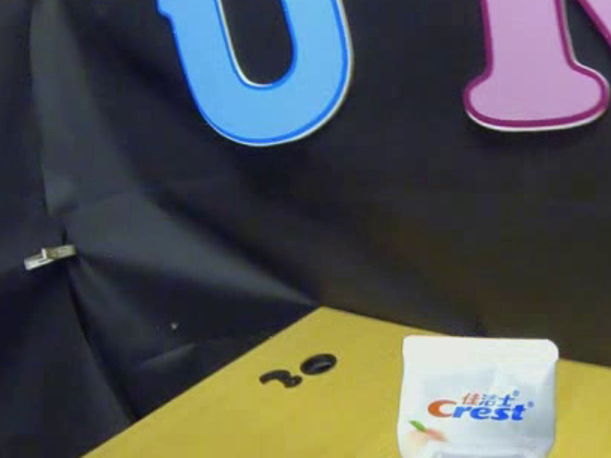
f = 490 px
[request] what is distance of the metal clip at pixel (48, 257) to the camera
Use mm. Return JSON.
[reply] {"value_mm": 890}
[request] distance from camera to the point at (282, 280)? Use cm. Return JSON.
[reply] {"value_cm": 82.0}
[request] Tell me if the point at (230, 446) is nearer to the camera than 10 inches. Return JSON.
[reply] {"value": false}
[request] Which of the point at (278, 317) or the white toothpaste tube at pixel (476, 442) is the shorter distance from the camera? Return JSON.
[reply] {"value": "white toothpaste tube at pixel (476, 442)"}
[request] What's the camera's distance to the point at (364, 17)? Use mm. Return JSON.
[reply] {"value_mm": 427}
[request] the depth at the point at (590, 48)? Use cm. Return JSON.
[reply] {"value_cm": 29.7}
